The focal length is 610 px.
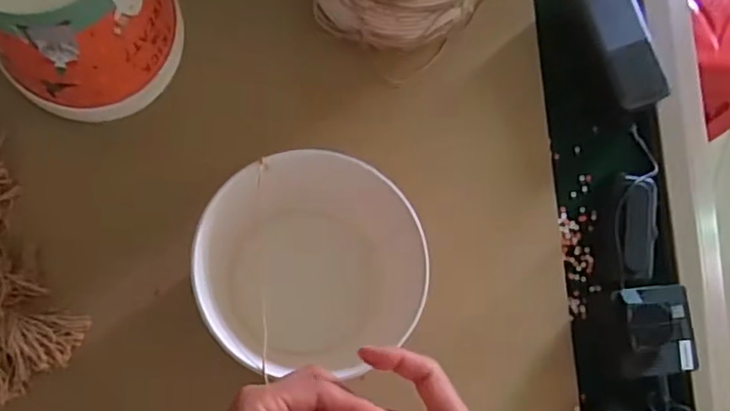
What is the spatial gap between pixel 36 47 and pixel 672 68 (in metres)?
0.578

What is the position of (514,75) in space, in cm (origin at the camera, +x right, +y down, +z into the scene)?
(14.2, -12.2, 62.2)

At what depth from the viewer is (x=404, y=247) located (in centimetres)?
51.7

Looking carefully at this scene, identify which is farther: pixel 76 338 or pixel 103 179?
pixel 103 179

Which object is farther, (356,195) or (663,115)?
(663,115)

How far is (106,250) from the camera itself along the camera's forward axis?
0.563m

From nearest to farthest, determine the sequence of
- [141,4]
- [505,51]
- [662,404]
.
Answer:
[141,4]
[662,404]
[505,51]

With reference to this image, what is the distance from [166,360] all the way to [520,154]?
0.399m

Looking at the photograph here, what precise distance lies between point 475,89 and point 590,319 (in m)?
0.247

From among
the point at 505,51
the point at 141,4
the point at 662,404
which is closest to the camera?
the point at 141,4

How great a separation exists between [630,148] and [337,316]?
326 mm

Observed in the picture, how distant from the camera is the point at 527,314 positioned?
58.0cm

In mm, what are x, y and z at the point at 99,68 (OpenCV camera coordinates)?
(-210, -106, 479)

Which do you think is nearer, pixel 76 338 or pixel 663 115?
pixel 76 338

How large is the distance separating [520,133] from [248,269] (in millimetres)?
294

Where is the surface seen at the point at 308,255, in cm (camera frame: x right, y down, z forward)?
(-4.9, 4.4, 52.5)

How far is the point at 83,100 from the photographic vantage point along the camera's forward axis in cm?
51.4

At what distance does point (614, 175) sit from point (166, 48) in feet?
1.417

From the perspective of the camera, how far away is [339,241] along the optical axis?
1.721 ft

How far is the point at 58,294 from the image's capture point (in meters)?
0.524

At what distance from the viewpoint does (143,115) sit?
0.589 meters

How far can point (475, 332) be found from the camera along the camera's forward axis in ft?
1.913

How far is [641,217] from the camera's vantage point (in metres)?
0.600
